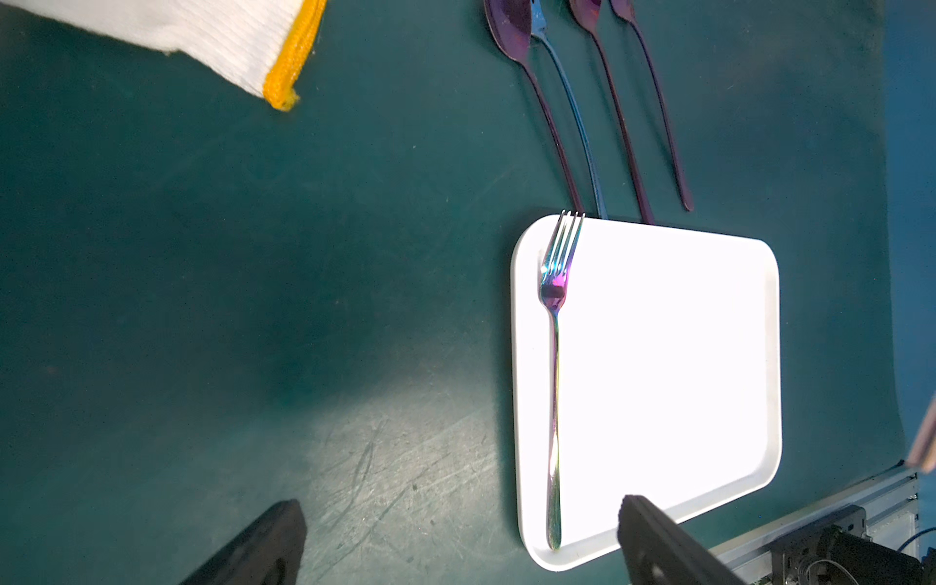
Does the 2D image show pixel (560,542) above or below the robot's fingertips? Below.
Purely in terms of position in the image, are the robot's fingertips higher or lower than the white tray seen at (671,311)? Lower.
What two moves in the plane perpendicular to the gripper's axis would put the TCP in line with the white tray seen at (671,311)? Right 6.9 inches / down 1.6 inches.
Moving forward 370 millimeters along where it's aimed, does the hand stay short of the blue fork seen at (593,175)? No.
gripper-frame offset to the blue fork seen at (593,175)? Right 3.7 inches / up 2.3 inches / forward 7.5 inches.
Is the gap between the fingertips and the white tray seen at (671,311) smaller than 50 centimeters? Yes.
